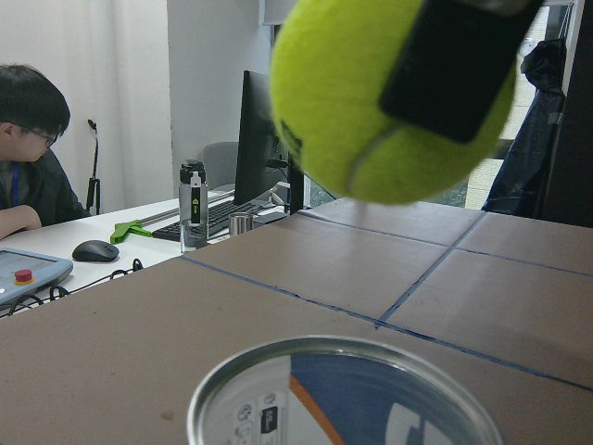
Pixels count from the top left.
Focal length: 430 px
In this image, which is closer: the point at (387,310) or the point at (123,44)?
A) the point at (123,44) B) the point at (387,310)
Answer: B) the point at (387,310)
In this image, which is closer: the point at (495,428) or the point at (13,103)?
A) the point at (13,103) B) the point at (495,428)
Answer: B) the point at (495,428)
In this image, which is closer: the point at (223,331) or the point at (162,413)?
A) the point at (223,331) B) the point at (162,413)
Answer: B) the point at (162,413)
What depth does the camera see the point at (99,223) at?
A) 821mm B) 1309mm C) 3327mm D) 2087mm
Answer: B) 1309mm
